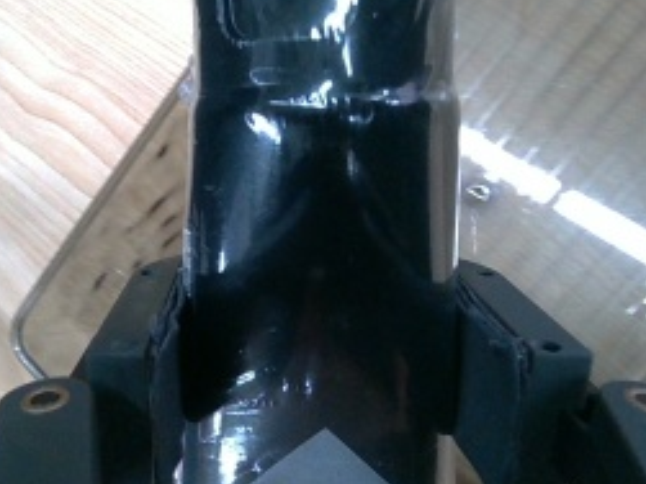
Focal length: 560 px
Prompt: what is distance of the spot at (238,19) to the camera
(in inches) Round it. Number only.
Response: 3

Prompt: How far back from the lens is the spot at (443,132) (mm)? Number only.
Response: 82

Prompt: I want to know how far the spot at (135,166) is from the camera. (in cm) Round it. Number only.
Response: 17

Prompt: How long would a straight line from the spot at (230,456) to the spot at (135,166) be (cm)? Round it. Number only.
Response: 11

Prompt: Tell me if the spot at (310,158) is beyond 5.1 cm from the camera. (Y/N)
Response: Y.

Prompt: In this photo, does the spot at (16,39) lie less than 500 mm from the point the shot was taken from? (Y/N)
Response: Y.

